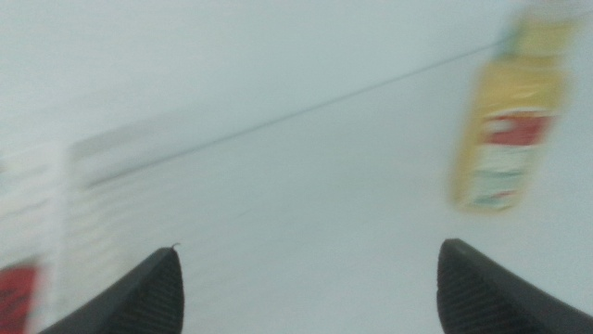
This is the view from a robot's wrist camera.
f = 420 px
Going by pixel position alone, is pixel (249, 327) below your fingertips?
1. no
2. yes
2. yes

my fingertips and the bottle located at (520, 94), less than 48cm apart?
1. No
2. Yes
2. Yes

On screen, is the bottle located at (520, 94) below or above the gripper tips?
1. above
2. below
1. above

